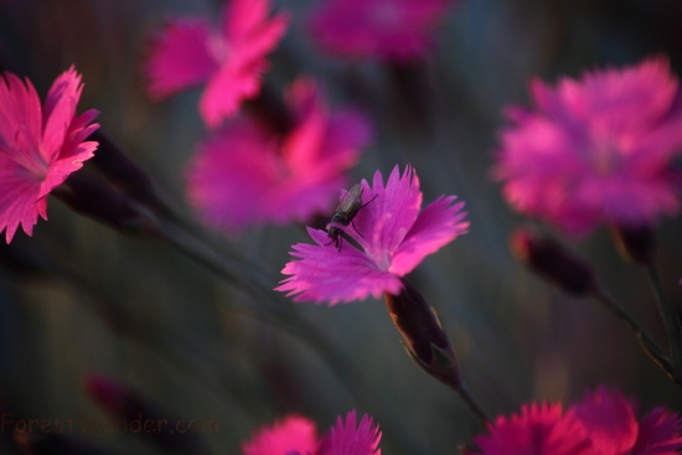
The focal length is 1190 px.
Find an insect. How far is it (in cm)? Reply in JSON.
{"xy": [346, 215], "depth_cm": 13.6}
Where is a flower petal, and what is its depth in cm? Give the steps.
Pixel: (334, 273)
Edges: (284, 267), (401, 284)
Apparent span = √((401 - 284)² + (284 - 267)²) = 118 px
True span ≈ 1.3 cm
Depth = focal length · true span / apparent span = 1190 · 1.3 / 118 = 13.1 cm
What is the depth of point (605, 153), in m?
0.187
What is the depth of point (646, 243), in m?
0.172
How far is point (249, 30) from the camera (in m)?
0.199
